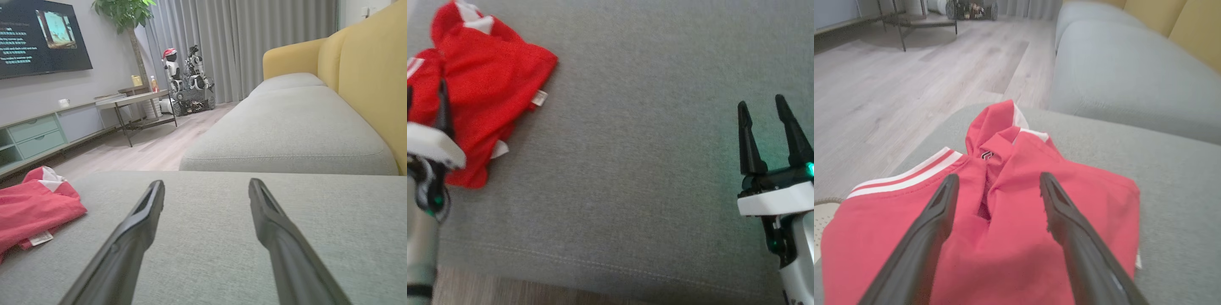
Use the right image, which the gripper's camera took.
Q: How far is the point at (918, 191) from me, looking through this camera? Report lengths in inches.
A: 5.8 inches
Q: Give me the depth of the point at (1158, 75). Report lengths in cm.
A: 60.5 centimetres
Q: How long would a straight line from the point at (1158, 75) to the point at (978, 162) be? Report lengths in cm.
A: 64.5 centimetres
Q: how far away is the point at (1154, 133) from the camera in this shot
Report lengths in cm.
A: 36.9 centimetres
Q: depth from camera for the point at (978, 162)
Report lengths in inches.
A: 6.6 inches
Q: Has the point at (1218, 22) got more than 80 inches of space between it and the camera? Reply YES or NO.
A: NO
